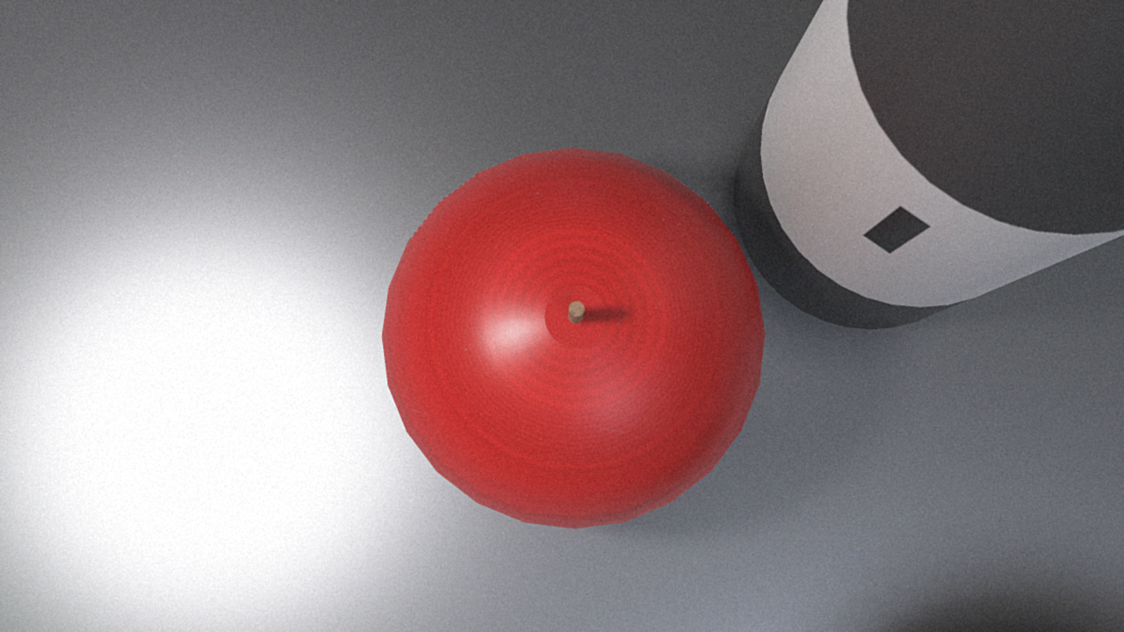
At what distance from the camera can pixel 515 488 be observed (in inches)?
9.13

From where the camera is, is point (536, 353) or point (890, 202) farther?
point (536, 353)

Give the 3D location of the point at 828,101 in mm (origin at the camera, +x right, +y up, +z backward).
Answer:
(40, 32, -194)

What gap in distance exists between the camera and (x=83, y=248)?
29.1 cm

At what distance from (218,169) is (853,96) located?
0.162 m

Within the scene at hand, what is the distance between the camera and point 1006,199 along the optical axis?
166 mm

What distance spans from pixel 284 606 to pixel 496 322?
98 millimetres

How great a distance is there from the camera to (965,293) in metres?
0.233

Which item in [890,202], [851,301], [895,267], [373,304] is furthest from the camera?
[373,304]

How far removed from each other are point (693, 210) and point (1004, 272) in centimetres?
5.6

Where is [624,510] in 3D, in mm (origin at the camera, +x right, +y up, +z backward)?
(11, -35, -237)

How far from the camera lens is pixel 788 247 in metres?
0.256

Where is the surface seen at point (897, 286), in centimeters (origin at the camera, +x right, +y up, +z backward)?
(6.0, 0.5, -23.2)

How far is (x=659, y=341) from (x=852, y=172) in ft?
0.149

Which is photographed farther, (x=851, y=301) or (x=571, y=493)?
(x=851, y=301)

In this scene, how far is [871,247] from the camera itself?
21.6 cm

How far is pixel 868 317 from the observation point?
27.0 cm

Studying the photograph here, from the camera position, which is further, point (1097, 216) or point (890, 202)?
point (890, 202)

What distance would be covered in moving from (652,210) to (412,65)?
0.091 metres

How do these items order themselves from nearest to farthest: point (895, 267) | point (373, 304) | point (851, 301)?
point (895, 267), point (851, 301), point (373, 304)

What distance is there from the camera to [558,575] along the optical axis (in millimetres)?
282

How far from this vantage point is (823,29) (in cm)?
19.5
